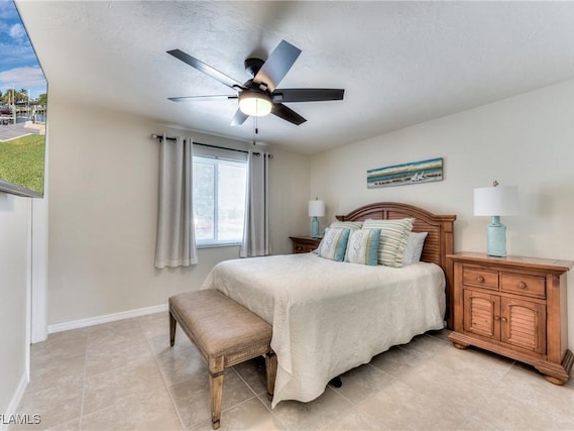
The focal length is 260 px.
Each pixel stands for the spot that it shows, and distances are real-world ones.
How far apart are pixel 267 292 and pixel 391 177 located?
2.50 meters

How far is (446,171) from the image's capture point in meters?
2.92

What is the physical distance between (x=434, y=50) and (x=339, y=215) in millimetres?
2679

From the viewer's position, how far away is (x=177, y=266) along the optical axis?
344 cm

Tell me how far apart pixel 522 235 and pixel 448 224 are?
614 millimetres

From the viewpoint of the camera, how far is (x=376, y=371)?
6.59 ft

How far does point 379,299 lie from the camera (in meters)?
2.06

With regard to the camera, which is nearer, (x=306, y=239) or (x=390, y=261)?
(x=390, y=261)

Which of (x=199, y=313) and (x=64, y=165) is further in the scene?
(x=64, y=165)

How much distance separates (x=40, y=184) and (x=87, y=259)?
1.49m

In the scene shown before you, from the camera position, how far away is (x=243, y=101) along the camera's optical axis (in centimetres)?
187

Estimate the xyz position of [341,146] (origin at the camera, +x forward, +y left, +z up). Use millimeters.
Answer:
(4253, -922, 1148)

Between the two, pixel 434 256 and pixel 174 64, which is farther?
pixel 434 256

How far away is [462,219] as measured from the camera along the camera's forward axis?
2.78m

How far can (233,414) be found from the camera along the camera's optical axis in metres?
1.60

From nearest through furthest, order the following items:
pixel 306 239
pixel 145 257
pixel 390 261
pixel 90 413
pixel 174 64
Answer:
pixel 90 413
pixel 174 64
pixel 390 261
pixel 145 257
pixel 306 239

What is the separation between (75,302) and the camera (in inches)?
113

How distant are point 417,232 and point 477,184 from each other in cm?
80

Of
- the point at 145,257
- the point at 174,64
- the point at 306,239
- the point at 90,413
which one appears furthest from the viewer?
the point at 306,239

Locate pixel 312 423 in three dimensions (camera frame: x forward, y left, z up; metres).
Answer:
(1.51, -0.15, -1.23)

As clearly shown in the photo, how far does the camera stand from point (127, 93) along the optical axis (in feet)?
8.28

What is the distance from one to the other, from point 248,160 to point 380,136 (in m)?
1.99

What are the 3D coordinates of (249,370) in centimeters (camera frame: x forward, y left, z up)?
(208, 30, -126)
